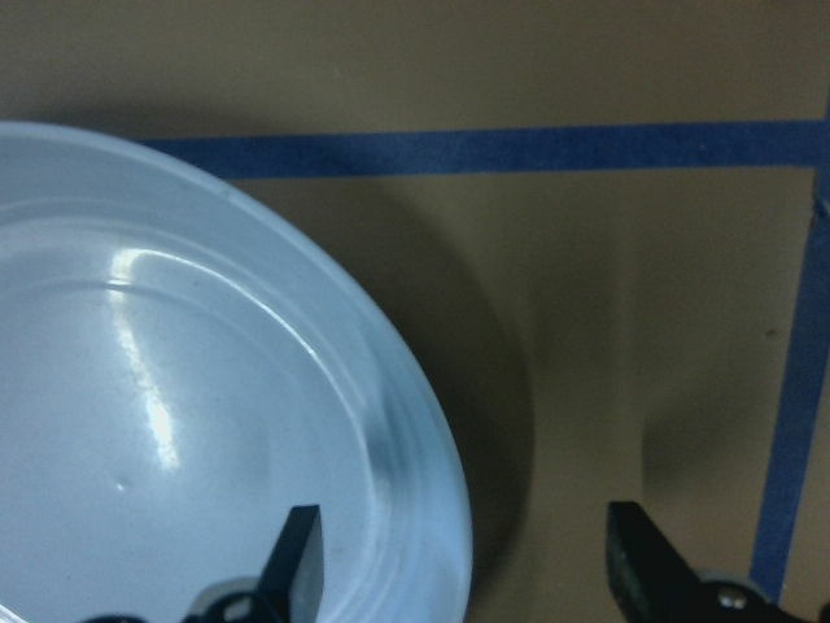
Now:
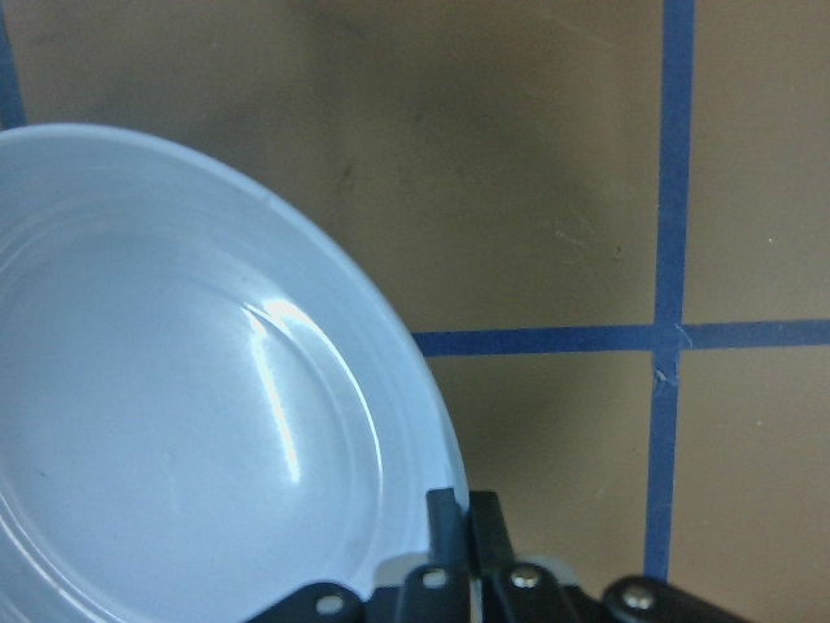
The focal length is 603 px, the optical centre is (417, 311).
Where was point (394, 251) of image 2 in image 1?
out of view
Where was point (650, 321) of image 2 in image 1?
[818, 116]
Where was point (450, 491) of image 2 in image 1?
on the gripper
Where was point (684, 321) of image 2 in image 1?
out of view
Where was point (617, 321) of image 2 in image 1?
[766, 114]
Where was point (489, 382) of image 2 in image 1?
[546, 218]
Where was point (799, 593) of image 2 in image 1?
out of view
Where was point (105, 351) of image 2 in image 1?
out of view
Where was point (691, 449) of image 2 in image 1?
out of view
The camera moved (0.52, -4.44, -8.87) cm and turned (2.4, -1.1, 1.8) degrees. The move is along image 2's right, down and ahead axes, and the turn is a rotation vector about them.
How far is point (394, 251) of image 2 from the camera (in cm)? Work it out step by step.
In image 1: out of view, so can't triangulate
Estimated depth: about 22.4 cm
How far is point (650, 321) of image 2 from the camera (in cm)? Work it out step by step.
In image 1: (818, 116)
Lens distortion: small
Without the rotation = (818, 116) rotated by (-2.4, 1.1, -1.8) degrees = (824, 129)
Disparity in y = 129 - 321 = -192 px
Pixels from centre = 129 - 311 = -182 px
Depth = (focal length * move down - pixels from centre * move ahead) / disparity = (603 * (-4.44) - (-182) * (-8.87)) / (-192) = (-2677.32 - 1614.34) / (-192) = -4291.66 / (-192) = 22.4 cm
